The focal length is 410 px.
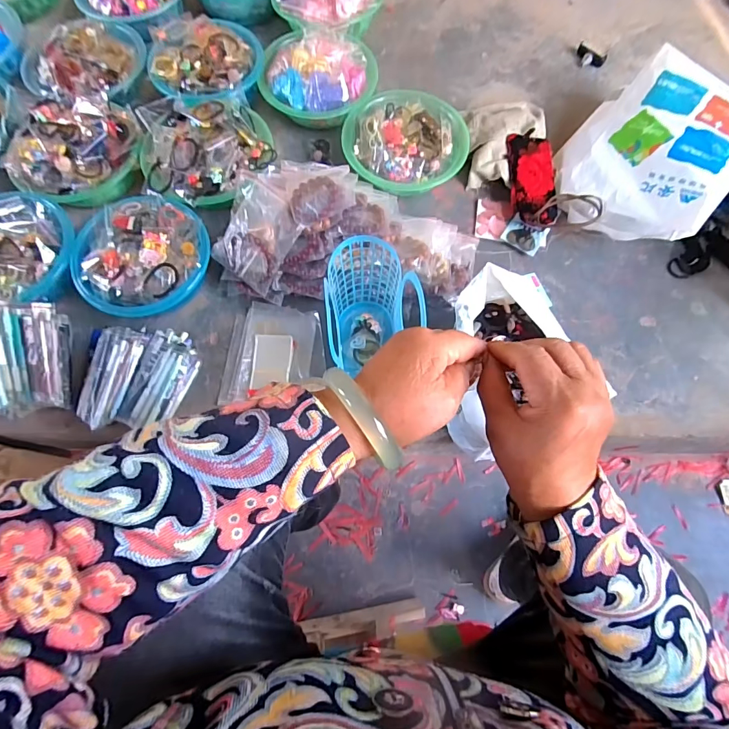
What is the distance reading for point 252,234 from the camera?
2.382 feet

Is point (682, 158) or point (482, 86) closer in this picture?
point (682, 158)

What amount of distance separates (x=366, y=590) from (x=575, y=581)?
24.44 inches

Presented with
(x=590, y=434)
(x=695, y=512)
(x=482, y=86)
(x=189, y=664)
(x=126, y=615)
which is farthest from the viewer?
(x=482, y=86)

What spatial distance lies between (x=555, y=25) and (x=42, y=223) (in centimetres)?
120.8

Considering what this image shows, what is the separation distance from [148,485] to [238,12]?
3.852 ft

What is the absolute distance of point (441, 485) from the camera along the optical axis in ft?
2.721

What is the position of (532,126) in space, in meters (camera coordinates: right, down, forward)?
(0.340, -0.469, 0.831)

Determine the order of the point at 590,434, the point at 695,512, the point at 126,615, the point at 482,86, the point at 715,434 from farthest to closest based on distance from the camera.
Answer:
the point at 482,86 → the point at 695,512 → the point at 715,434 → the point at 590,434 → the point at 126,615

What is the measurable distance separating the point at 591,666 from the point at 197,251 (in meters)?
0.758

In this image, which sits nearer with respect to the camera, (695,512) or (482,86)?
(695,512)

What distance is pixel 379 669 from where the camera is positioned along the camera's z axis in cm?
25.7

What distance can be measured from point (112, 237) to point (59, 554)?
0.687 metres

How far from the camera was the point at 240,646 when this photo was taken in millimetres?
313

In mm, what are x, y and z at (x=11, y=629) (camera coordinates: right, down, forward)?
(-152, 116, 181)

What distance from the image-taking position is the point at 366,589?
773 millimetres

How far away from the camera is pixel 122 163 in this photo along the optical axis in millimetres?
814

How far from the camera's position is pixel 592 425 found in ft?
0.756

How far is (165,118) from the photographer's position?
84.4 cm

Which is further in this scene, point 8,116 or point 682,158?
point 8,116

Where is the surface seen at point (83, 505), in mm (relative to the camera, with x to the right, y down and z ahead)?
(-132, 68, 200)

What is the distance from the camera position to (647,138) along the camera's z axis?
74.6 cm

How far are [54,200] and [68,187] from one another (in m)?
0.036
